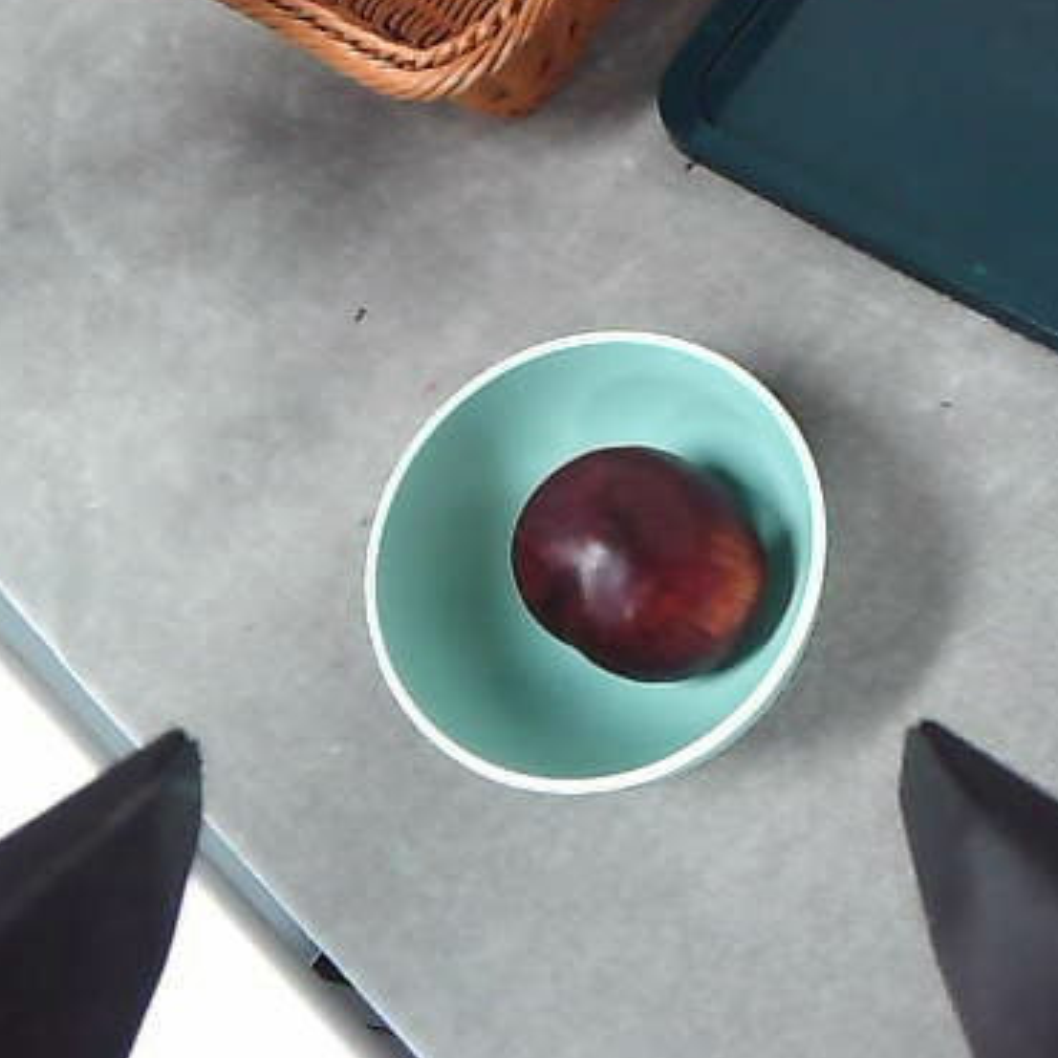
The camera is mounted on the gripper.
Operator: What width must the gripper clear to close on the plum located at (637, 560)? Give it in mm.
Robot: 65 mm
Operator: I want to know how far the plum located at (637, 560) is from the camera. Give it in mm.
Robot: 311 mm
